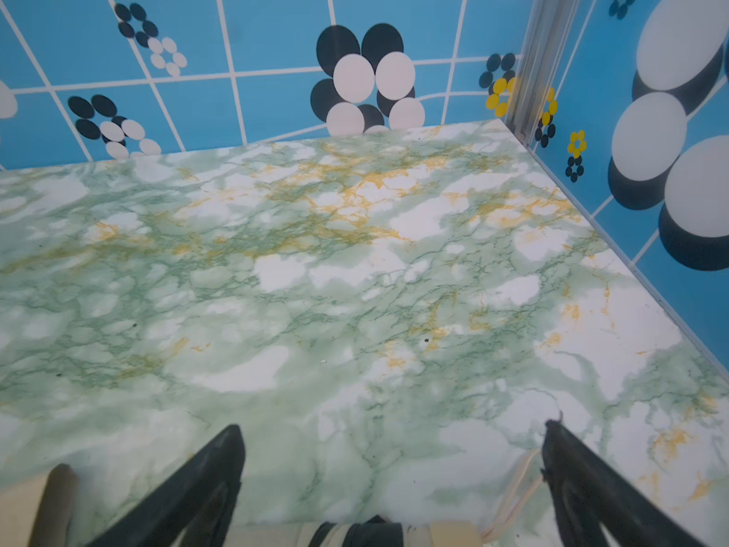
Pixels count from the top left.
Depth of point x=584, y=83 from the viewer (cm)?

approx. 35.7 cm

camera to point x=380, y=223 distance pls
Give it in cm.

approx. 31.1 cm

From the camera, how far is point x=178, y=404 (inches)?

approx. 8.3 in

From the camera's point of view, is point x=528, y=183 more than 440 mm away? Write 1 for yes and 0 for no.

0

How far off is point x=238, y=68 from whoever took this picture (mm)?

approx. 399 mm

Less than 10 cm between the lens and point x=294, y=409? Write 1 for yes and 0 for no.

0

